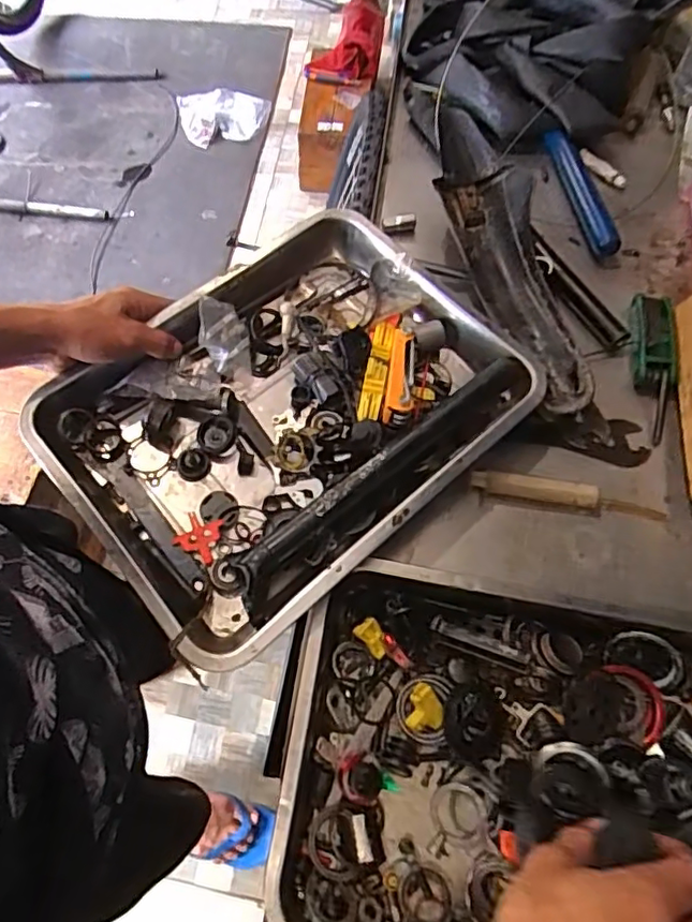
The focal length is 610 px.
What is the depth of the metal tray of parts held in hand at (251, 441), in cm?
55.3
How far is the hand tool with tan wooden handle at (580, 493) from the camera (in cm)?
54.3
